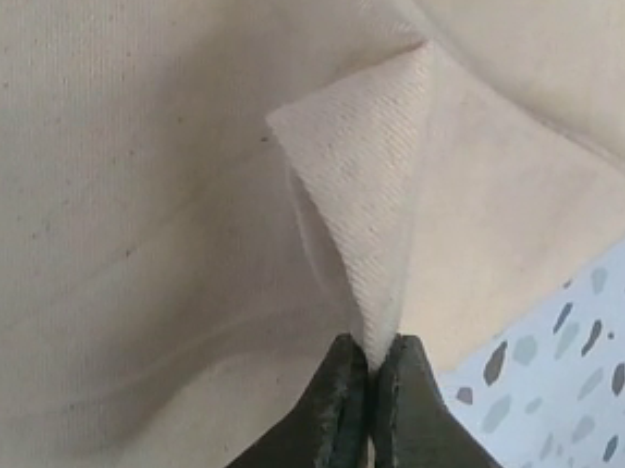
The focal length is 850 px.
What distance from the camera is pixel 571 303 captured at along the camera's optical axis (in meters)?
0.39

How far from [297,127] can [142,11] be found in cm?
8.4

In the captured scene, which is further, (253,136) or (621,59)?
(621,59)

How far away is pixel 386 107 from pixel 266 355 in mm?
141

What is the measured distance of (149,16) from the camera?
0.706 feet

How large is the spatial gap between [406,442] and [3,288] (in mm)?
149

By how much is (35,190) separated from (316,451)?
0.463 ft

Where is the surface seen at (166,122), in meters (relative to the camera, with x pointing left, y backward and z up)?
(0.038, -0.228, 0.029)

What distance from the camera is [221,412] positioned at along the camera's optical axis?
0.27m

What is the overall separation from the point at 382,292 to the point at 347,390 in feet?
0.10

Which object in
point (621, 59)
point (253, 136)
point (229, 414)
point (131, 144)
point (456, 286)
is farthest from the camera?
point (621, 59)

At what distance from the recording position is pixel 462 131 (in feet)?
0.94

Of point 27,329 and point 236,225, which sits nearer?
point 27,329

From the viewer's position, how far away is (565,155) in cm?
31.9

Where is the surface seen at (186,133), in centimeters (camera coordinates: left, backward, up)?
(3.3, -23.2, 2.7)

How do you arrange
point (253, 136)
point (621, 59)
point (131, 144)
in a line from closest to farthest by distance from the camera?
point (131, 144)
point (253, 136)
point (621, 59)

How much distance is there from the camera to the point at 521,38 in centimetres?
30.5

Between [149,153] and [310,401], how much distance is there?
0.435 feet

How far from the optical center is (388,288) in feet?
0.46

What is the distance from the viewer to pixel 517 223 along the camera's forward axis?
0.32 m

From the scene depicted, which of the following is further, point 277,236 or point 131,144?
point 277,236

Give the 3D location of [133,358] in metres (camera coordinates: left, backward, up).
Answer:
(0.049, -0.246, -0.034)

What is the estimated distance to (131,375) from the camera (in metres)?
0.25
